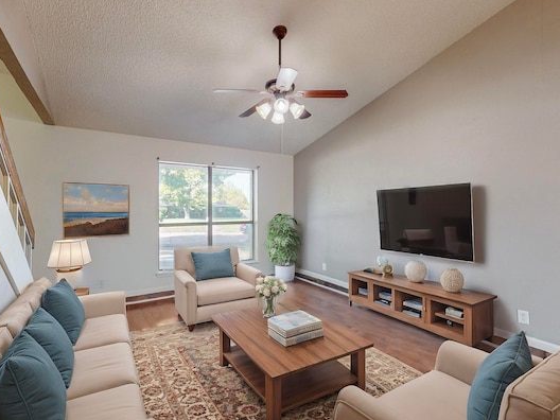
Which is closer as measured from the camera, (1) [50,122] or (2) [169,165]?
(1) [50,122]

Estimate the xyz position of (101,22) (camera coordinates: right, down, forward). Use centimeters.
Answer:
(-156, -164, 264)

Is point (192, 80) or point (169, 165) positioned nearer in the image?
point (192, 80)

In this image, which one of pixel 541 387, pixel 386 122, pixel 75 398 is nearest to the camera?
pixel 541 387

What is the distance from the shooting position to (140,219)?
464 centimetres

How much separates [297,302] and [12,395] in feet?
11.7

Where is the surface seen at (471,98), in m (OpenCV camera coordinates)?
(2.11, -1.23, 3.33)

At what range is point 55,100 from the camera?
3.54m

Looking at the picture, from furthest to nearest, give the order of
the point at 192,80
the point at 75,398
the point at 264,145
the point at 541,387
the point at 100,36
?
1. the point at 264,145
2. the point at 192,80
3. the point at 100,36
4. the point at 75,398
5. the point at 541,387

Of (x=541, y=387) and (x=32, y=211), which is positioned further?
(x=32, y=211)

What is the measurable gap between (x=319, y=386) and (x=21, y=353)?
5.71ft

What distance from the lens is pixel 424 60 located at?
3703mm

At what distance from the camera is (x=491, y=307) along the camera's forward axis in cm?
309

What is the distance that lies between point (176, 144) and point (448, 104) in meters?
3.90

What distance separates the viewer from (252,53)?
3.22m

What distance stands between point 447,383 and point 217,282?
2.65m

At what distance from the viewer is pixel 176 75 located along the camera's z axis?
3435 mm

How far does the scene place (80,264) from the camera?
9.98ft

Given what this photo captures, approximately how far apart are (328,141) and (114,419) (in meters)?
4.73

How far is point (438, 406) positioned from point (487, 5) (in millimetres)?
3571

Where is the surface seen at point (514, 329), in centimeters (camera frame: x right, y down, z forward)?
(232, 118, 301)

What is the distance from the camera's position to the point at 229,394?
226 centimetres

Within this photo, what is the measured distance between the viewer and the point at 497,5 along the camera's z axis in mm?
2990
